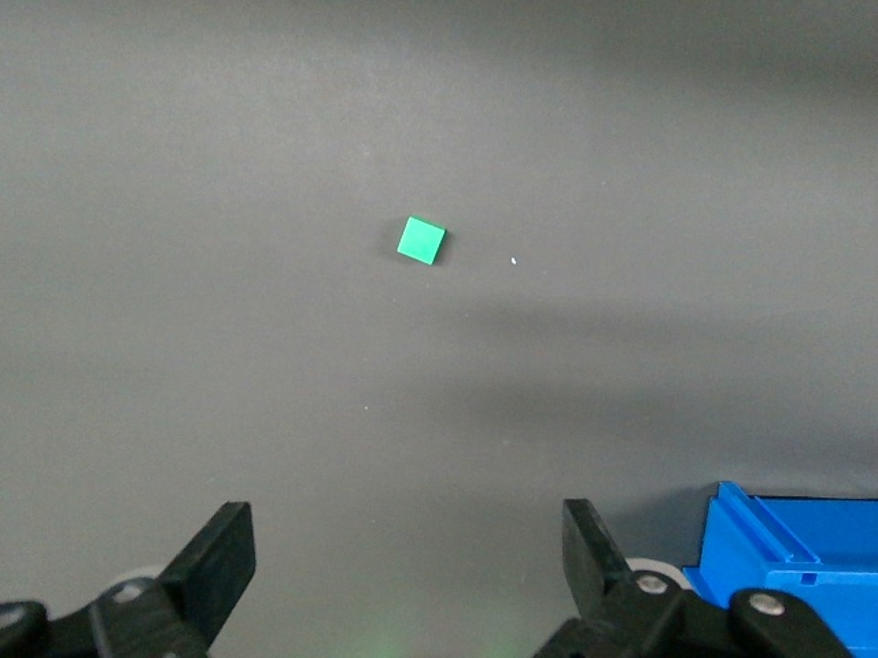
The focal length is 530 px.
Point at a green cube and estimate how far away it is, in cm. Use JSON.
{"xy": [421, 239], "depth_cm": 51.1}
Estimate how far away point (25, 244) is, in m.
0.55
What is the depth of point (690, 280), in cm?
54.1
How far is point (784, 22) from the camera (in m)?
0.47
